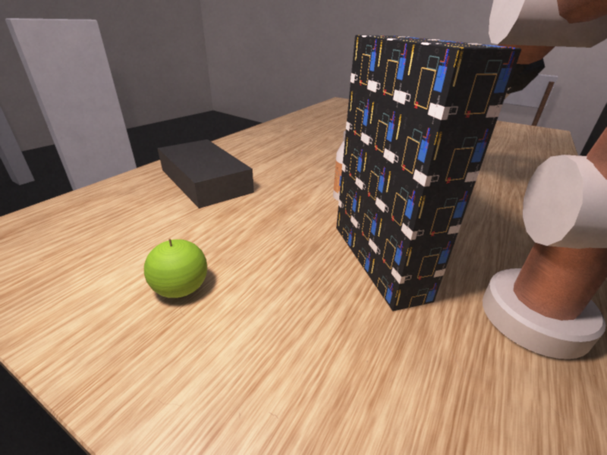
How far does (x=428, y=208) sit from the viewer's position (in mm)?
308

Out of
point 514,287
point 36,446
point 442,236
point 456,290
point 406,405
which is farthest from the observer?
point 36,446

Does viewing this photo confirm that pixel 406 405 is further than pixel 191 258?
No

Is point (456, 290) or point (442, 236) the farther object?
point (456, 290)

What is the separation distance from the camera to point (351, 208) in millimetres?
457

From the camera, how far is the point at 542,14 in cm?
29.6

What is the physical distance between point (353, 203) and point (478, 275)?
0.195 m

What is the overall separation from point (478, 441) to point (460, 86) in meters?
0.285

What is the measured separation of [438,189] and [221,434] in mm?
283

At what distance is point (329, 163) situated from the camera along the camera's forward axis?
0.768 metres

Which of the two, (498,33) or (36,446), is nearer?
(498,33)

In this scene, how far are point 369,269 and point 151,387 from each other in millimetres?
277

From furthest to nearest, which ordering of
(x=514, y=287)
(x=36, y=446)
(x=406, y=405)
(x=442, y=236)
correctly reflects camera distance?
1. (x=36, y=446)
2. (x=514, y=287)
3. (x=442, y=236)
4. (x=406, y=405)

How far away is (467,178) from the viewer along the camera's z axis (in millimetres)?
302

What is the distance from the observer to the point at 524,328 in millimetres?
331

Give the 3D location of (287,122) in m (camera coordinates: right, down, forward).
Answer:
(-0.051, -0.345, 1.060)

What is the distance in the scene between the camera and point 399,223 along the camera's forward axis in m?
0.340

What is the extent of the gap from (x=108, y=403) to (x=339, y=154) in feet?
1.527

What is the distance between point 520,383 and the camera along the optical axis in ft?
1.013

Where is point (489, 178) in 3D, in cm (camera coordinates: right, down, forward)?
(41.3, -10.9, 71.8)

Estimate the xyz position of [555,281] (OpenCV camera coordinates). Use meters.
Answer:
(0.246, 0.053, 0.316)

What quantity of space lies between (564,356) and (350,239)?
0.884ft

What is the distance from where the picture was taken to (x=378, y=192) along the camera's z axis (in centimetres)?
37.4
